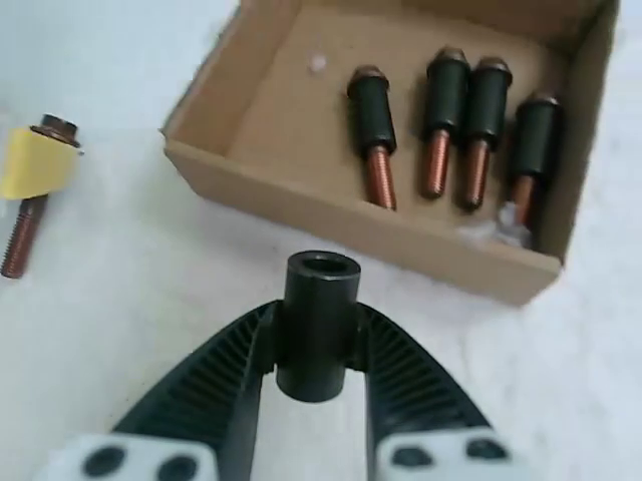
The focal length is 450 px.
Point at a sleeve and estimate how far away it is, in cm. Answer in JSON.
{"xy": [321, 286], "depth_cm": 10.9}
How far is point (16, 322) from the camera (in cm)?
20.1
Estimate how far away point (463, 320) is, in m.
0.19
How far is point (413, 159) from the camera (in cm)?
20.8
